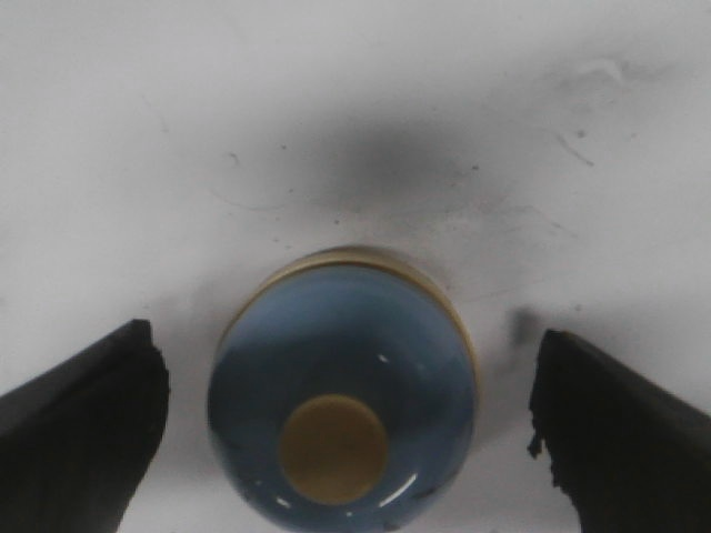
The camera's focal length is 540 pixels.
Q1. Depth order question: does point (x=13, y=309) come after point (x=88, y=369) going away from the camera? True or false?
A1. true

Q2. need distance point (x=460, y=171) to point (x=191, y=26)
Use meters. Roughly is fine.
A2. 0.08m

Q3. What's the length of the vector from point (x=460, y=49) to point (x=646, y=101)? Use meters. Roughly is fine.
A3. 0.05m

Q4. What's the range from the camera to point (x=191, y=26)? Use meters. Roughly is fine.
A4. 0.14m

